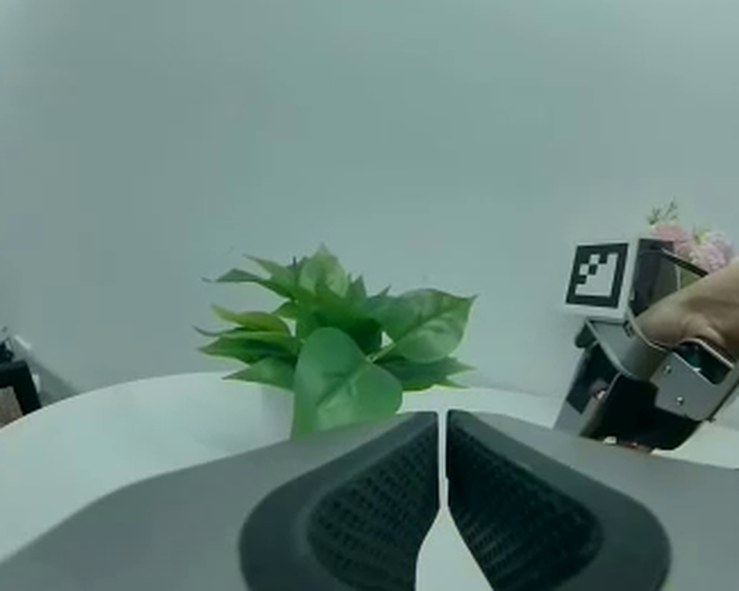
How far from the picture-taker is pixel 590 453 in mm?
73

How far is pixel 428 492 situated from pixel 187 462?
25.7 centimetres

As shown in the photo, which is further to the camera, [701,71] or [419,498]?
[701,71]

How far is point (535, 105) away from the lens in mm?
448

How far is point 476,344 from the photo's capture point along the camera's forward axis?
533 mm

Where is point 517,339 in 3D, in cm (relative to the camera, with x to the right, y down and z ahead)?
(23.3, 7.6, 51.8)

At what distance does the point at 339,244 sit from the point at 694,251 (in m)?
0.49

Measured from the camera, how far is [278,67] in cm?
52.9

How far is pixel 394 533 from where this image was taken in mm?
88

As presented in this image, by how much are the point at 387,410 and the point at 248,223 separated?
484 mm

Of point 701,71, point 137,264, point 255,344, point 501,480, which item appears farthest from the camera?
point 137,264

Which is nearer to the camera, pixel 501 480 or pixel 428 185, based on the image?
pixel 501 480

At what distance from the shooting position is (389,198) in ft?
1.72

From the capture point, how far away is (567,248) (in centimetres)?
47.7

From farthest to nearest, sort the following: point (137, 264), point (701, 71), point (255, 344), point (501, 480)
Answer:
1. point (137, 264)
2. point (701, 71)
3. point (255, 344)
4. point (501, 480)

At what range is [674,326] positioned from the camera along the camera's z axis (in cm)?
18.9

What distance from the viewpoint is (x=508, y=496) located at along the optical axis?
0.08 m

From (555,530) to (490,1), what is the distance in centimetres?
67.8

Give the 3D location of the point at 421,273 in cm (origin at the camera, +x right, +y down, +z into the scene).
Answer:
(8.1, -3.3, 53.3)

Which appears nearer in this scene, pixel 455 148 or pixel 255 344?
pixel 255 344

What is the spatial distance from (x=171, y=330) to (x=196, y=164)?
313 mm

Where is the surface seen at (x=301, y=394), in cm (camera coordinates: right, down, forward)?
(-3.4, 4.9, 17.3)

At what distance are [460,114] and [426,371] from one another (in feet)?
1.37
